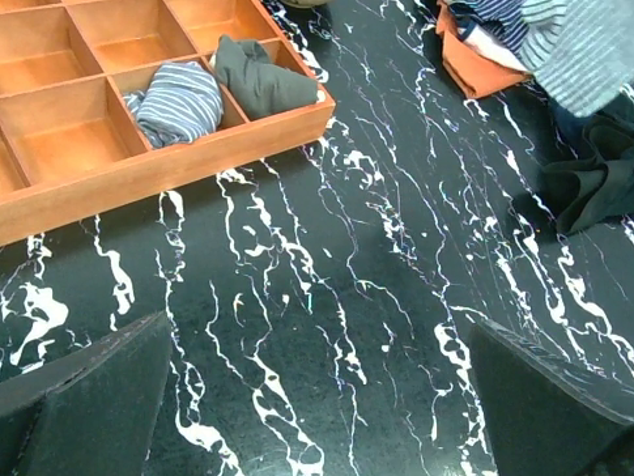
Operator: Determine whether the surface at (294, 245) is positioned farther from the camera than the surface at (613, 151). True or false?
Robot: false
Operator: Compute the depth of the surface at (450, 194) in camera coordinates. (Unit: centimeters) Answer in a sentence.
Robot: The picture puts the surface at (450, 194) at a depth of 51.8 cm.
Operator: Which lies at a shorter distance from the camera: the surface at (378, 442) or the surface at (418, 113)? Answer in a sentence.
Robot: Of the surface at (378, 442) and the surface at (418, 113), nearest the camera position is the surface at (378, 442).
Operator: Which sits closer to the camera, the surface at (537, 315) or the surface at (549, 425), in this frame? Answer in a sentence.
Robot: Of the surface at (537, 315) and the surface at (549, 425), the shallower in depth is the surface at (549, 425).
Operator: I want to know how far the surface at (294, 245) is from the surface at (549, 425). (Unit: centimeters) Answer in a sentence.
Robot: The Euclidean distance from the surface at (294, 245) to the surface at (549, 425) measures 34.9 cm.
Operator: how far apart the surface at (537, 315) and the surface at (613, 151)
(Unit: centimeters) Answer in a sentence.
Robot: distance from the surface at (537, 315) to the surface at (613, 151) is roughly 22.6 cm
